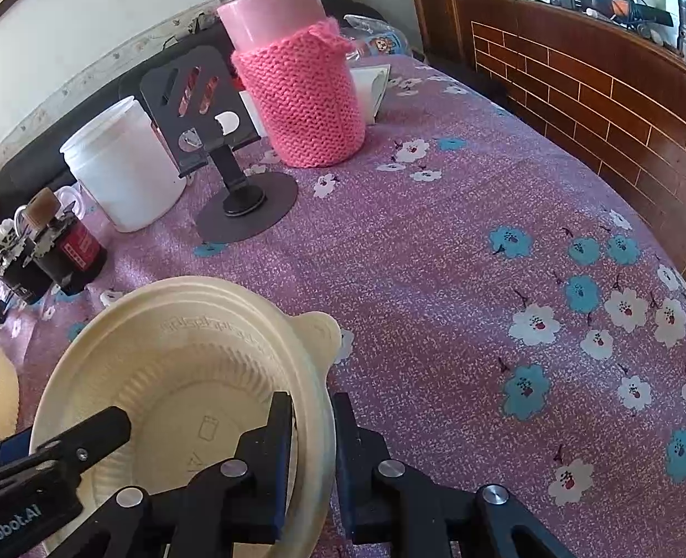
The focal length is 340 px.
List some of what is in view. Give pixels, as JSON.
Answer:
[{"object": "wooden brick-pattern ledge", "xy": [644, 98]}]

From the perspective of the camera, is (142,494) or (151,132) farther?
(151,132)

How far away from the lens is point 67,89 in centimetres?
98.4

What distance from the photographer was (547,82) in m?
0.648

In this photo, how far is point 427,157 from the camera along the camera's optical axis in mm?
229

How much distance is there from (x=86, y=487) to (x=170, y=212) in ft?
0.768

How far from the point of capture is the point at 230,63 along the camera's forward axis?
0.625 ft

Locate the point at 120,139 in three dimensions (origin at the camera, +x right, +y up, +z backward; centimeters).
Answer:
(-17.3, 11.8, -21.4)

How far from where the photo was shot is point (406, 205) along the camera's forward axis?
0.204 metres

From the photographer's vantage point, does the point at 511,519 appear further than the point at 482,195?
No

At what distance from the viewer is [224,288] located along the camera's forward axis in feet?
0.421

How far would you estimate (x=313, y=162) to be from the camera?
25.3 centimetres

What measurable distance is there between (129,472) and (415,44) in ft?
5.480

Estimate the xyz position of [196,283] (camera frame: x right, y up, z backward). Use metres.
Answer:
(-0.061, -0.001, -0.133)

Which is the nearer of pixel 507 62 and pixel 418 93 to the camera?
pixel 418 93

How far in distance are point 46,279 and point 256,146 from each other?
26.9cm

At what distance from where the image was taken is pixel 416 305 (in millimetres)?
161

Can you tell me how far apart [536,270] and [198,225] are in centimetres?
23.5
